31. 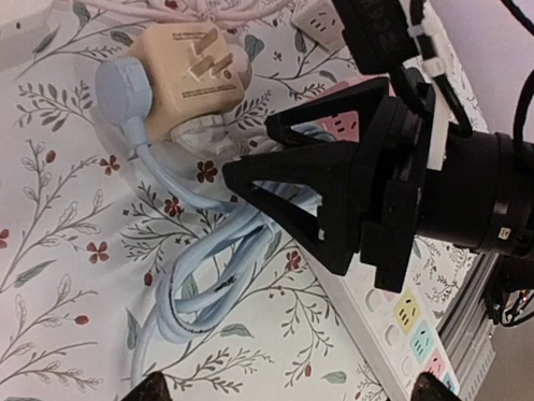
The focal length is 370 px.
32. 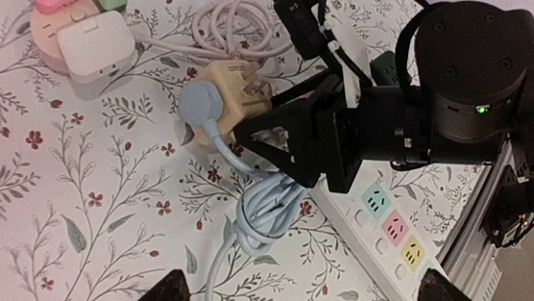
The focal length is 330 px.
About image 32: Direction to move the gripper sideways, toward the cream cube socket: left.
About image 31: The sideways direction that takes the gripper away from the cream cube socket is right.
